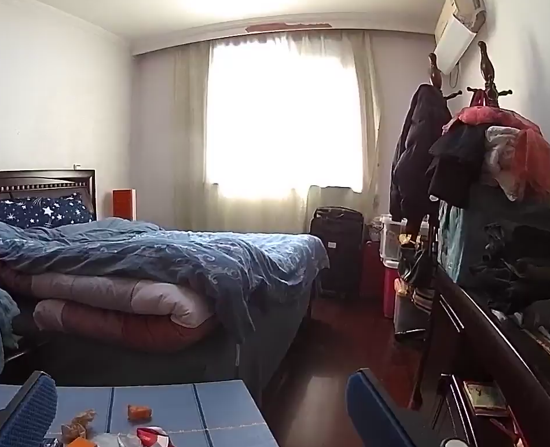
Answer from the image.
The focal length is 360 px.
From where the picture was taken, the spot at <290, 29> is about 3.101 metres away.
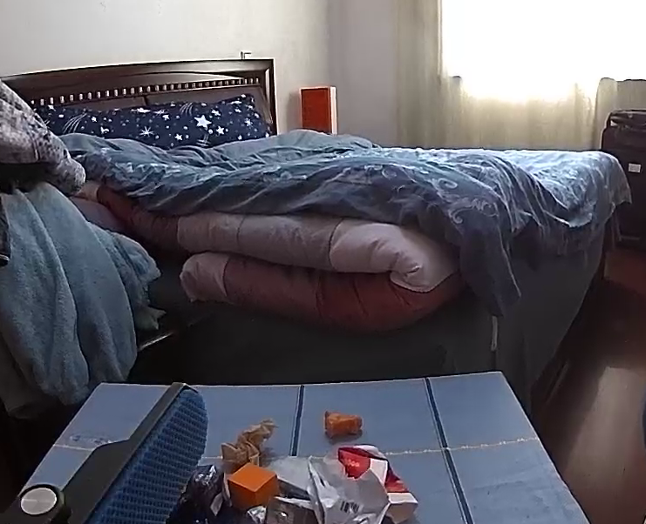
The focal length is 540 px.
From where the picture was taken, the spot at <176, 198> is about 1.082 metres away.
